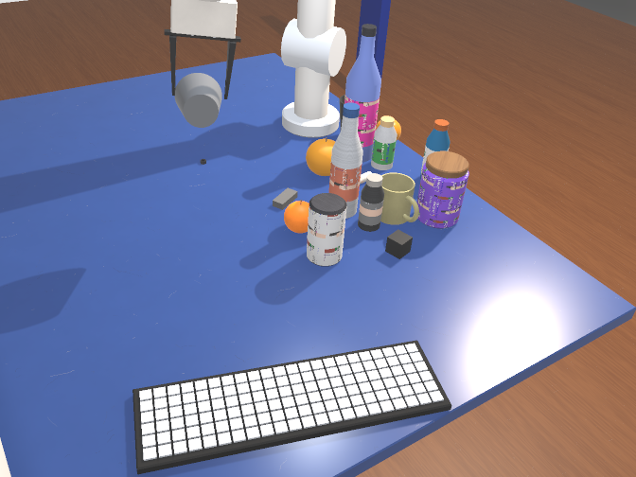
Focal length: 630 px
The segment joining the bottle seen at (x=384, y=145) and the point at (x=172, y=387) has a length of 73.6cm.
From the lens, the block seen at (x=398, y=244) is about 115.6cm away.
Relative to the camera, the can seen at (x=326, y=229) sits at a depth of 108.8cm.
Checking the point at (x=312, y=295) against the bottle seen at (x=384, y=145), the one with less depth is the point at (x=312, y=295).
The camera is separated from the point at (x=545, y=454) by 191.7cm.
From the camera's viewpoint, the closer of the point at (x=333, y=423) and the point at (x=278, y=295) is the point at (x=333, y=423).
